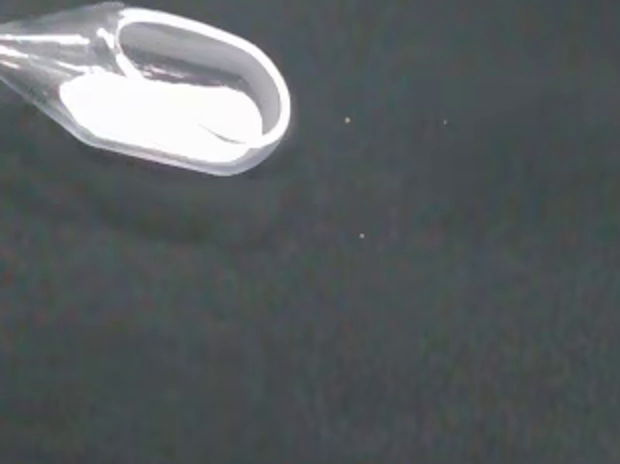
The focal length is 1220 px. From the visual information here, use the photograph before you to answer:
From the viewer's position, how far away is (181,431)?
27.5cm

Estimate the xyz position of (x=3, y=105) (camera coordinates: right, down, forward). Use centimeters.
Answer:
(-7.6, -3.1, 31.6)

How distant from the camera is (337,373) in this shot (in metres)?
0.29

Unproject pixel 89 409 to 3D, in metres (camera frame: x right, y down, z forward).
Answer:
(-0.049, 0.039, 0.275)

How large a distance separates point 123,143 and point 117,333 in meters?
0.05

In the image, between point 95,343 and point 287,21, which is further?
point 287,21

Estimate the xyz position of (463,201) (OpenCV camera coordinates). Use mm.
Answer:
(41, -8, 325)

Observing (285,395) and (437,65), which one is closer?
(285,395)

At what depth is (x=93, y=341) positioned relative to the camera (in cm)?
28.4

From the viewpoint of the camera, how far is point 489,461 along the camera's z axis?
285 mm

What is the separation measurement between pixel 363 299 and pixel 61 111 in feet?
0.29

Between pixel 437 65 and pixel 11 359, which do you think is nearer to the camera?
pixel 11 359

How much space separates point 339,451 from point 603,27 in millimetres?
169

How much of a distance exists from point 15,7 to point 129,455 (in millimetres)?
130

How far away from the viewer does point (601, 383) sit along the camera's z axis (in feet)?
1.00

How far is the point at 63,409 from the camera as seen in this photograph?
274 mm

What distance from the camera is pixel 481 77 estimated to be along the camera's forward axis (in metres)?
0.35

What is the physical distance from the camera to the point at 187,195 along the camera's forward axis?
0.31 meters

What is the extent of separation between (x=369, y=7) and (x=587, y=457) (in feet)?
0.48

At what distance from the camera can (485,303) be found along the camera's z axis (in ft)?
1.01

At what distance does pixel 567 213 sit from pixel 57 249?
135 millimetres
